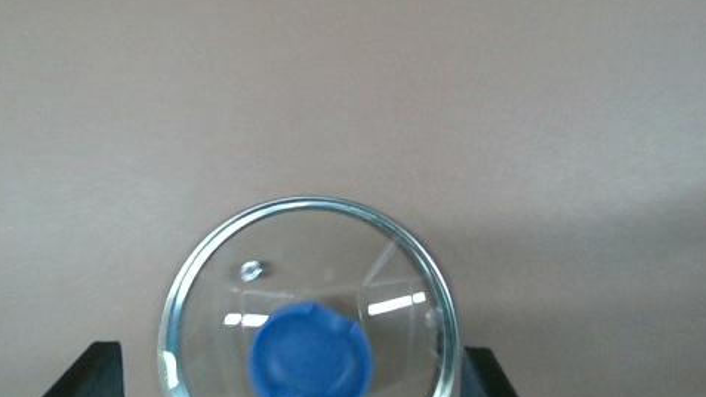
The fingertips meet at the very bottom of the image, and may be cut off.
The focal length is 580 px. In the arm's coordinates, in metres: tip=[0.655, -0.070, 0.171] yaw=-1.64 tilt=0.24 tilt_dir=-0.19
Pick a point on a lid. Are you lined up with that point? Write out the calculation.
Lid: pixel (310, 344)
Spot straight below the gripper: (302, 324)
Error right in the picture ≈ 0.004 m
Error up in the picture ≈ -0.011 m
Picture right, in the arm's axes = (cos(yaw), sin(yaw)) = (cos(-1.64), sin(-1.64)) = (-0.069, -0.998)
Picture up, in the arm's axes = (-sin(yaw), cos(yaw)) = (0.998, -0.069)
Move = error right · picture right + error up · picture up = 0.004 · (-0.069, -0.998) + (-0.011) · (0.998, -0.069) = (-0.011, -0.003) m
Goal = tip + move = (0.655, -0.070) + (-0.011, -0.003) = (0.644, -0.073) m
Length of the move = √((-0.011)² + (-0.003)²) = 0.011 m
Lined up (within 0.02 m)? 0.011 < 0.02, so yes
